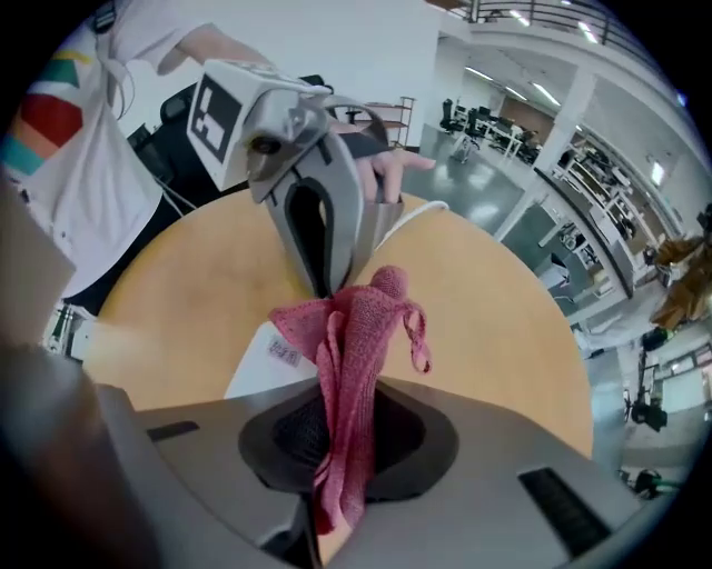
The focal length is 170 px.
Of the spot at pixel (x=339, y=150) and the spot at pixel (x=394, y=342), the camera is farther from the spot at pixel (x=394, y=342).
Between the cloth @ (x=363, y=322) and the spot at pixel (x=304, y=268), the more distant from the lens is the spot at pixel (x=304, y=268).
The distance of the cloth @ (x=363, y=322) from the spot at pixel (x=338, y=391) is about 4.0 cm.
